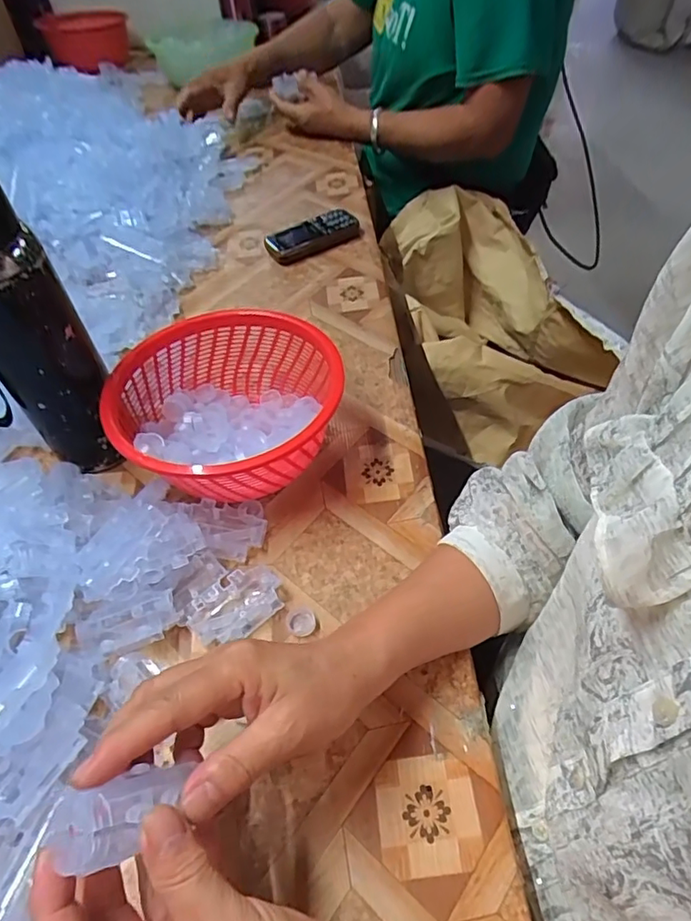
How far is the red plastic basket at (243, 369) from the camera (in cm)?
45.7
